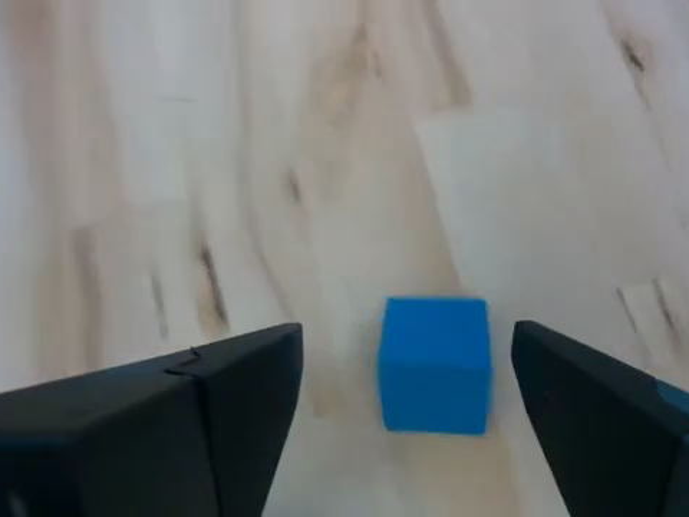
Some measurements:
Jaw opening for the small dark blue cube? In centimeters, please. Reply in plain English.
2.9 cm
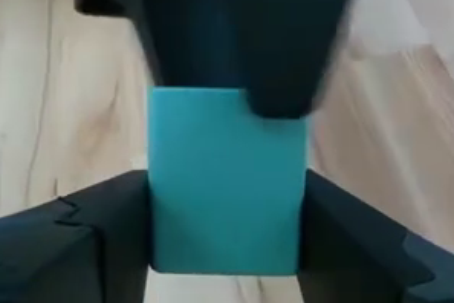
Jaw opening for the light cyan block? In centimeters, please. Reply in plain English.
2.9 cm
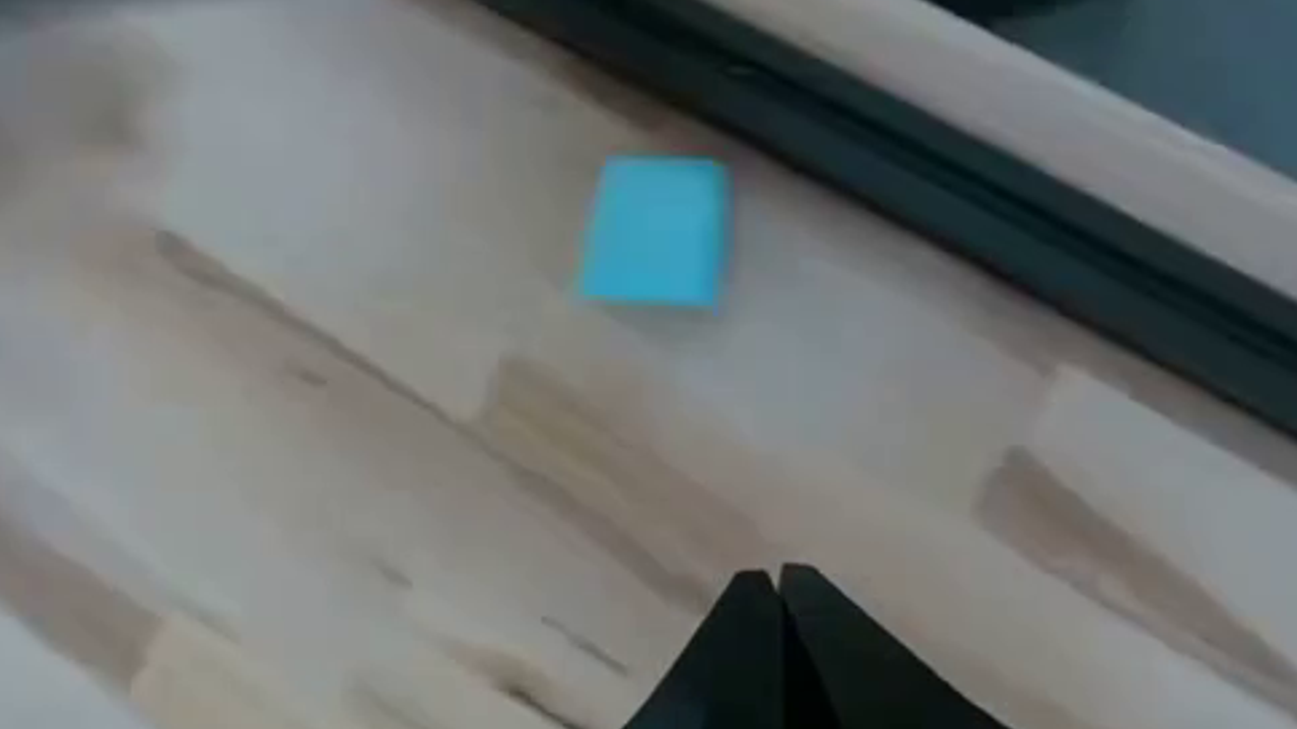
Jaw opening for the block? In centimeters, please. Reply in plain English.
3.2 cm
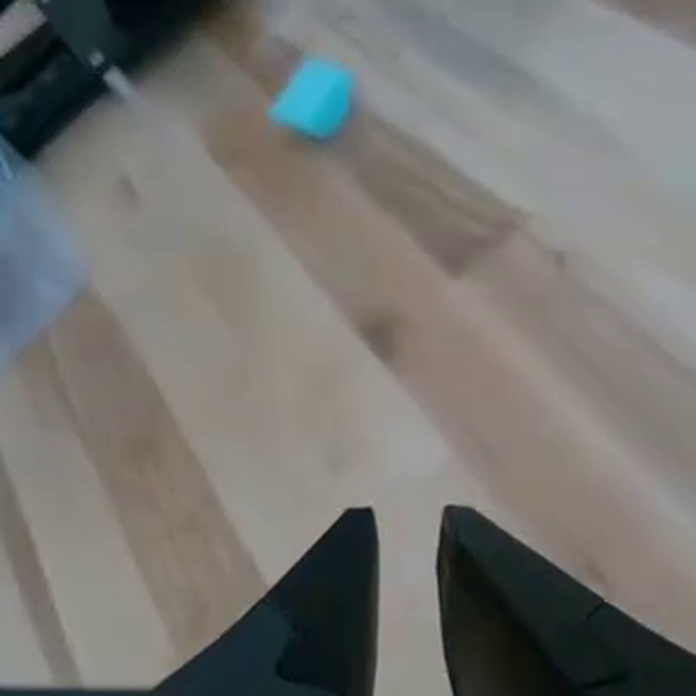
Jaw opening for the cyan block? In centimeters, please. Reply in plain English.
3.5 cm
